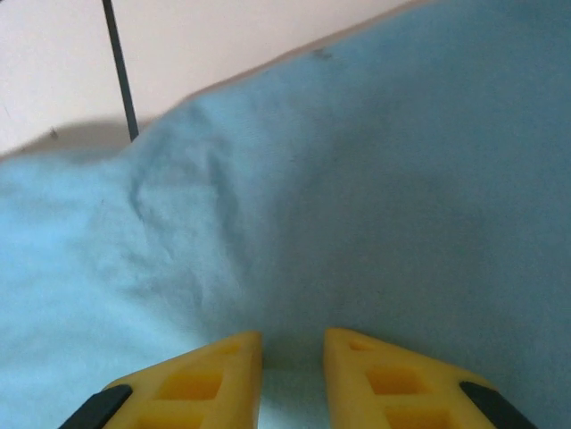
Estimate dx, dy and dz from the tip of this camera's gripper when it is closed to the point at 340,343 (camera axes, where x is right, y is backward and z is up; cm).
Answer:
(1.0, 1.3, 0.6)

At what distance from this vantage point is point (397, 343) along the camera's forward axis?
0.087m

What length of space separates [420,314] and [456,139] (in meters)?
0.042

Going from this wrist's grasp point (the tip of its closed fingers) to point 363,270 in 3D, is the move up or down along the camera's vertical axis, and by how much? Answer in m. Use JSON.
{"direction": "up", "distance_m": 0.021}

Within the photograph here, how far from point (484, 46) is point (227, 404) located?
0.291 ft

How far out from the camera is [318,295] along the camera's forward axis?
9.2 cm

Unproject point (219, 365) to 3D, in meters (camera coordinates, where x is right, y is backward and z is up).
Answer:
(-0.013, -0.072, -0.030)

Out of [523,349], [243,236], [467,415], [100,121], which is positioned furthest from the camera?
[100,121]

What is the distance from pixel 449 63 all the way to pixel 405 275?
0.164ft

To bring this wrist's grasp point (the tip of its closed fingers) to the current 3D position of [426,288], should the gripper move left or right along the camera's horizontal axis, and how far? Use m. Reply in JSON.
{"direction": "right", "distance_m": 0.032}

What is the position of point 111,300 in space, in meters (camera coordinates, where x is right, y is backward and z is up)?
(-0.057, -0.116, -0.027)

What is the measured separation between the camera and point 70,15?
0.121 metres

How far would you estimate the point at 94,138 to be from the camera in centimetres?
12.0

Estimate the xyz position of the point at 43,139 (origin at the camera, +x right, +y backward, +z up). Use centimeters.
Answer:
(-9.0, -13.0, 2.9)

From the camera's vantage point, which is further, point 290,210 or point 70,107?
point 70,107

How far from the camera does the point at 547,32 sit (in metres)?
0.072

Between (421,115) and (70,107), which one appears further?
(70,107)

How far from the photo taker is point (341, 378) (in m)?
0.069

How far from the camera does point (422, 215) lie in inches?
3.28

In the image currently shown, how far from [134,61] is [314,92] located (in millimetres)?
63

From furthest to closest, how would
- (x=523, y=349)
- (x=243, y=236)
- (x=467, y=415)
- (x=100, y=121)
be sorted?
1. (x=100, y=121)
2. (x=243, y=236)
3. (x=523, y=349)
4. (x=467, y=415)

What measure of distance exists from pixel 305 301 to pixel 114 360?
0.251 feet

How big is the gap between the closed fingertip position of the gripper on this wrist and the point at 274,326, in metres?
0.008

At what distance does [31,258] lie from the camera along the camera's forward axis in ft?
0.426

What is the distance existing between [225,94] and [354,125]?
1.52 inches

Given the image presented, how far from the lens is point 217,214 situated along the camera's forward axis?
101 millimetres

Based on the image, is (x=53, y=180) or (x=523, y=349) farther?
(x=53, y=180)
